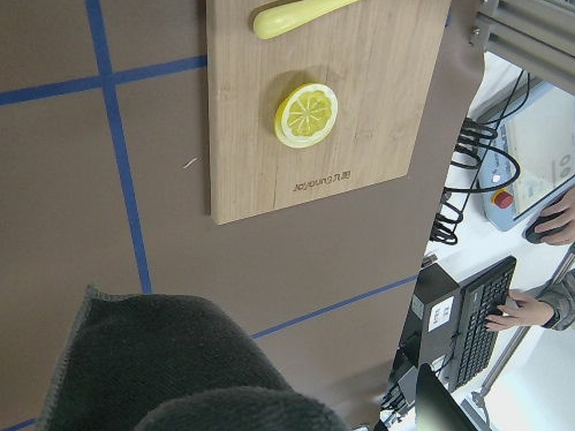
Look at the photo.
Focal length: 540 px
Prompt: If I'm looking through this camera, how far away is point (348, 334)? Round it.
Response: It's roughly 82 centimetres from the lens.

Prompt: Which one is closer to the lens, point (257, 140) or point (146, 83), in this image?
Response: Pretty sure it's point (146, 83).

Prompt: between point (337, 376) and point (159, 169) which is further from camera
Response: Farther: point (337, 376)

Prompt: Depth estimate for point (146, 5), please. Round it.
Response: It's 39 centimetres away.

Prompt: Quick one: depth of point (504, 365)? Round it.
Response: I'd say 155 centimetres.

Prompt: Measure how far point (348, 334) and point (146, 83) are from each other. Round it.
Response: They're about 53 centimetres apart.

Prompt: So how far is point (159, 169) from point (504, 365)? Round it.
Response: Approximately 137 centimetres.

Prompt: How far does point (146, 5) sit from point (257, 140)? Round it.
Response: Roughly 15 centimetres.

